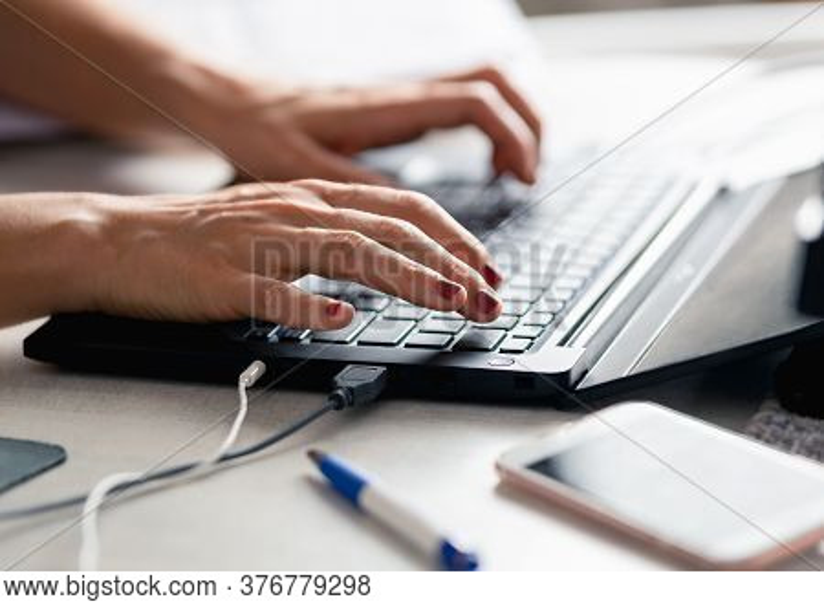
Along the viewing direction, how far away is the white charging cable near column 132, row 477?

Approximately 74.2 centimetres.

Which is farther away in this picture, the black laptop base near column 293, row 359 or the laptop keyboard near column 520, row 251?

The laptop keyboard.

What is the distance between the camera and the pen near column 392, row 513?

Approximately 70.0 centimetres.

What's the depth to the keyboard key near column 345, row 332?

Approximately 84.0 centimetres.

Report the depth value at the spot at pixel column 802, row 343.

Approximately 79.7 centimetres.

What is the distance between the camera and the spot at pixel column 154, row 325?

Approximately 86.8 centimetres.

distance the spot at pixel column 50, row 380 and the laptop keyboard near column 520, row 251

Approximately 26.4 centimetres.

